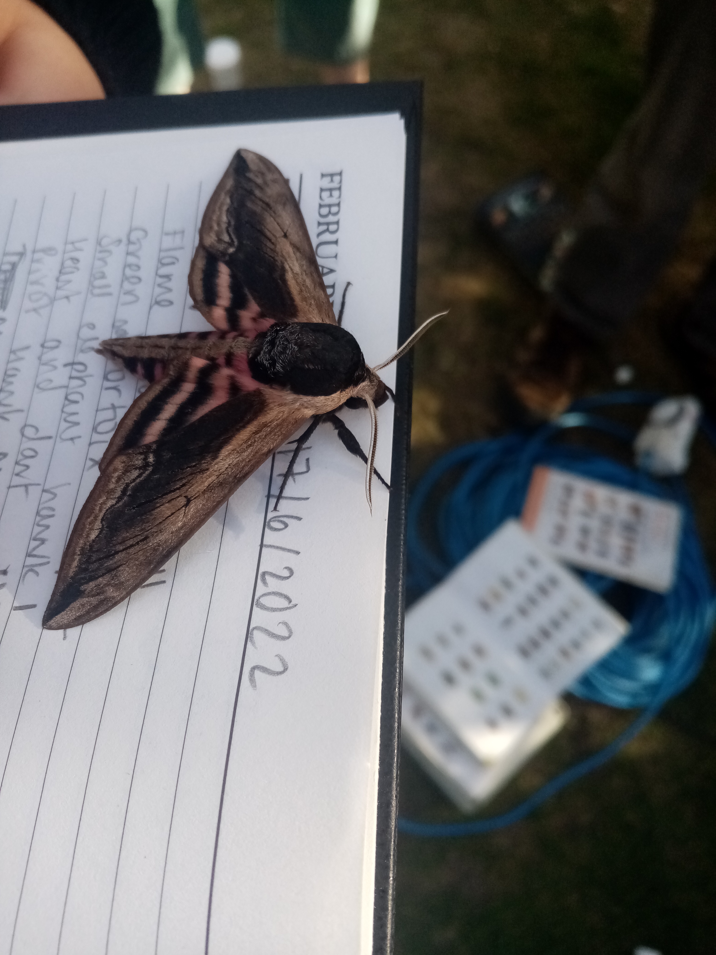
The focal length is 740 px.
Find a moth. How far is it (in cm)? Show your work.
Location: (218, 394)
Endpoints: (84, 623), (306, 229)
Size in the image = √((306 − 84)² + (623 − 229)²) = 452 px
Actual size ≈ 7.8 cm
Distance from the camera = focal length × actual size ÷ size in the image = 740 × 7.8 ÷ 452 = 12.8 cm
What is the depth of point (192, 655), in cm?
11.8
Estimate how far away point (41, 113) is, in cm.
14.6
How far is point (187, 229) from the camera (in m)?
0.14
